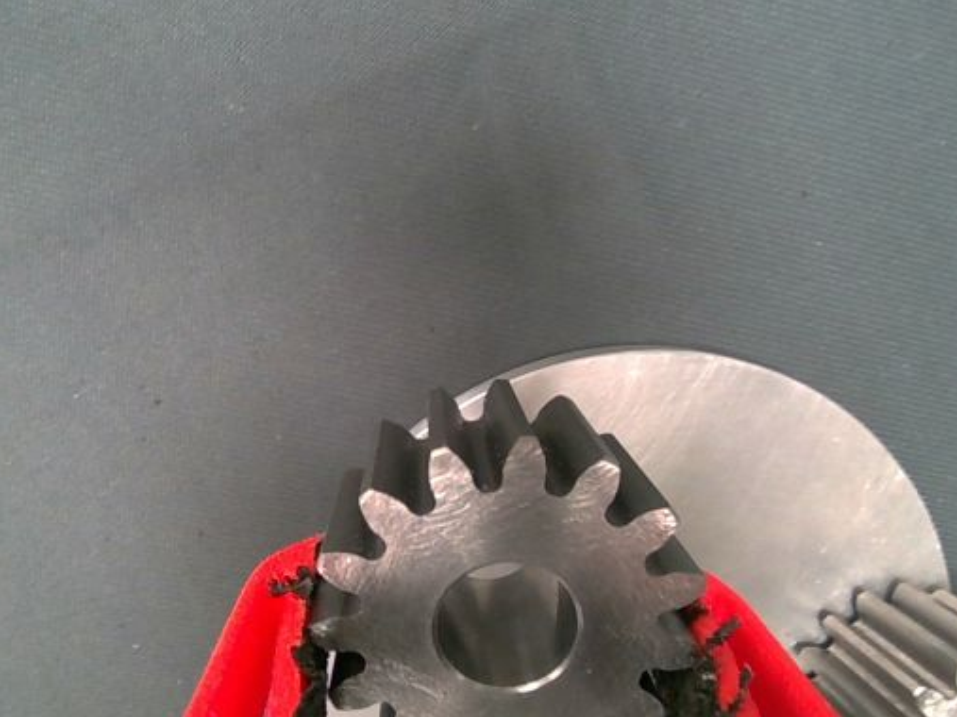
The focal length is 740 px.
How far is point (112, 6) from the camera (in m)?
0.12
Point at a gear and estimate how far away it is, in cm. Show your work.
Pixel: (503, 608)
Opposite edges: (322, 542), (688, 636)
Span in pixels = sqrt((688 - 322)**2 + (636 - 542)**2) = 378 px
Real span ~ 4.0 cm
Depth = focal length * real span / span in pixels = 740 * 4.0 / 378 = 7.8 cm
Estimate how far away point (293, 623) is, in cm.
7.6
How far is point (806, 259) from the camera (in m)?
0.14
